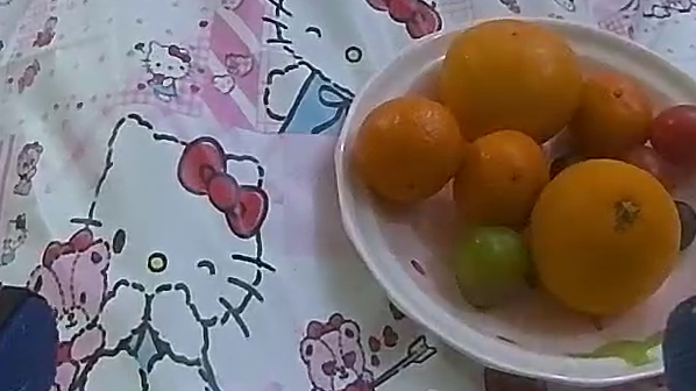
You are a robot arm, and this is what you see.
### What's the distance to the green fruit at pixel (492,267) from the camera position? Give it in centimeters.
26.7 cm.

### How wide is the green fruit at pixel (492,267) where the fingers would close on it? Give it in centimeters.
Probably around 2.9 cm.

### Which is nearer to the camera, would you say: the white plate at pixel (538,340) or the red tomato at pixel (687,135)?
The nearer one is the white plate.

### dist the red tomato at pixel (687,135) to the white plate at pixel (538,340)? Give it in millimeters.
119 mm

